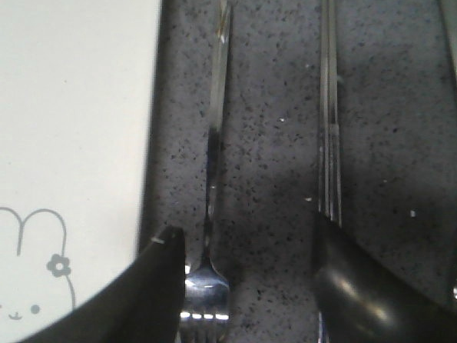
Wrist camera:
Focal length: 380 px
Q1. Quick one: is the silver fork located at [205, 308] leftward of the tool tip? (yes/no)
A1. yes

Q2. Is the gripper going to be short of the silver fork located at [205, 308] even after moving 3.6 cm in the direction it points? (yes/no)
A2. yes

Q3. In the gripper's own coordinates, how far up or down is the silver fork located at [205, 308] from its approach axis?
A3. 6.6 cm down

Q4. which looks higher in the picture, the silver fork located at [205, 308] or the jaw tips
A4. the jaw tips

